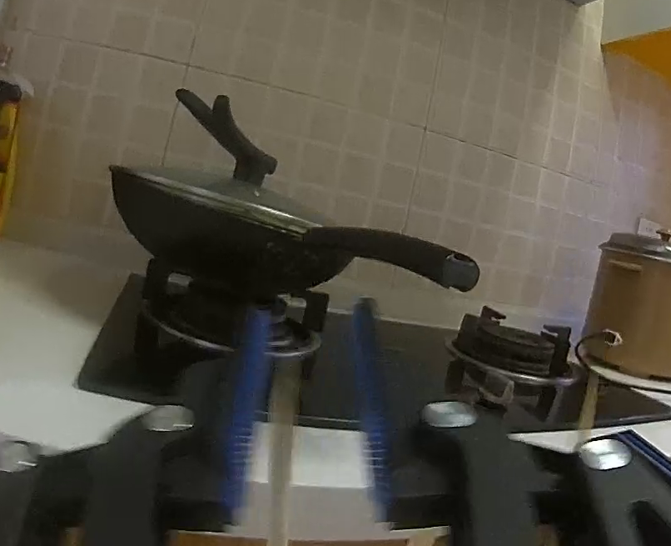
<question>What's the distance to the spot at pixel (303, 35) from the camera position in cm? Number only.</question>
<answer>83.0</answer>
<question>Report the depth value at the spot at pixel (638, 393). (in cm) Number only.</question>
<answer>65.4</answer>
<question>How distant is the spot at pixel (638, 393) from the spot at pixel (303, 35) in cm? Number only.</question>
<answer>81.0</answer>
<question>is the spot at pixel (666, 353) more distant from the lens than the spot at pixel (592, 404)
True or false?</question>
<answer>true</answer>
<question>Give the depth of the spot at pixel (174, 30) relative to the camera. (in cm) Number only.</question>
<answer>76.7</answer>
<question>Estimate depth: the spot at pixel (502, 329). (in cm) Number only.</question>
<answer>75.9</answer>
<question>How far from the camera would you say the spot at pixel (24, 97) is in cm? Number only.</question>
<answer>68.9</answer>
